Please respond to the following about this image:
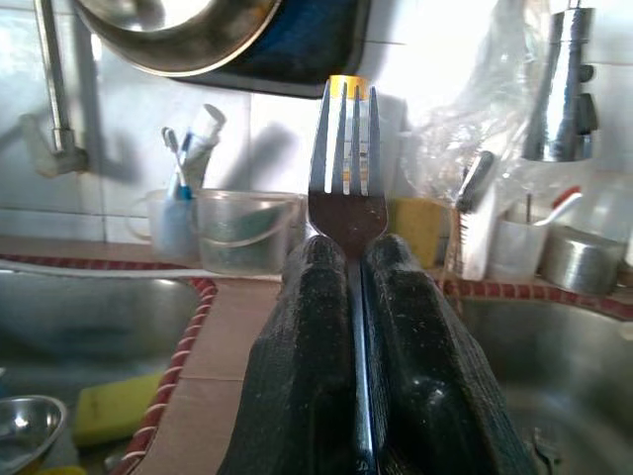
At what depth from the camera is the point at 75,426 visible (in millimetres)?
399

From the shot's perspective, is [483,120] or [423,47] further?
[423,47]

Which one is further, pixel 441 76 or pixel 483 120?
pixel 441 76

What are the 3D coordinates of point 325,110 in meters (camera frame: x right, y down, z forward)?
(0.003, -0.041, 0.134)

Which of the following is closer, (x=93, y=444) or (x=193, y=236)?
(x=93, y=444)

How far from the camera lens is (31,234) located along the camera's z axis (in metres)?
0.53

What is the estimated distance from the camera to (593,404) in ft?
1.49

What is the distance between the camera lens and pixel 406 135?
498mm

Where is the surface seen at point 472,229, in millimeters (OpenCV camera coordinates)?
(187, -5, 473)

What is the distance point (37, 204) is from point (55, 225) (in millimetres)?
34

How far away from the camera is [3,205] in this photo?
514 millimetres

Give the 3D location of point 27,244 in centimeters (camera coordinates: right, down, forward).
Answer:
(-36.4, 1.5, 50.1)

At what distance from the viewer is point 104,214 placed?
52.3cm

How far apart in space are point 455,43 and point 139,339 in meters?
0.51

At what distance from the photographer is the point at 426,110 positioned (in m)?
0.49

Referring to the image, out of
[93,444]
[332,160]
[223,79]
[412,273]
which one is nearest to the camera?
[412,273]

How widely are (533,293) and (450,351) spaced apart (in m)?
0.49

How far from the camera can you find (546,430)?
0.46 meters

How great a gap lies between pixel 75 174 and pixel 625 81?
69.3cm

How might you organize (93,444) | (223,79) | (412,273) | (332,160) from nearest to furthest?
(412,273), (332,160), (93,444), (223,79)

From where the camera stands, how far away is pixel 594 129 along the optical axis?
1.012 ft

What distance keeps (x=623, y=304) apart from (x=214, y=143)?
1.653 ft

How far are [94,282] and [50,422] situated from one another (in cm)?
16.2
